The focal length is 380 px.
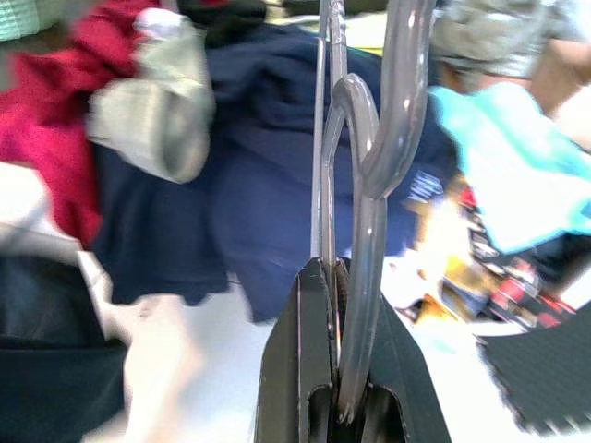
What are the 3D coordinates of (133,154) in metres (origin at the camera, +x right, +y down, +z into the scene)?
(-0.112, -0.045, 0.259)

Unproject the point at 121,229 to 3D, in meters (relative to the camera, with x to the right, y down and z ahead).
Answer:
(-0.142, 0.008, 0.306)

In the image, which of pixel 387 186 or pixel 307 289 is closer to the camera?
pixel 387 186

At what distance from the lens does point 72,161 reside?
29.9cm

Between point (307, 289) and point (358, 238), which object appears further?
point (307, 289)

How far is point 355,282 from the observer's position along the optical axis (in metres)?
0.062

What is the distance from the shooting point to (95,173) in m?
0.306

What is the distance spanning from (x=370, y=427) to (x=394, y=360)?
12 millimetres

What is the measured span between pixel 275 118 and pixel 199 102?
5.5 centimetres

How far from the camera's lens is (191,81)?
10.30 inches

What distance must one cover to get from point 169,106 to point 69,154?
111mm

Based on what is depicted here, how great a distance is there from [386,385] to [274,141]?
0.756 feet

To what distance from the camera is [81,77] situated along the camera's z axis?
30.4 centimetres

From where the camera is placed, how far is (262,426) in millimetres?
60

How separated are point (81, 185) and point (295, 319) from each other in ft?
0.958

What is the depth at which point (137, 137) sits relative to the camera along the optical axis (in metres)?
0.248

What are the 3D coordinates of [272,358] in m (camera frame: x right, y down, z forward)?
(-0.004, 0.026, 0.070)

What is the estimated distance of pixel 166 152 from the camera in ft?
0.830

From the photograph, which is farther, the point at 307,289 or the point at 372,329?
the point at 307,289

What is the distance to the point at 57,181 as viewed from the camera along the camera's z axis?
12.20 inches
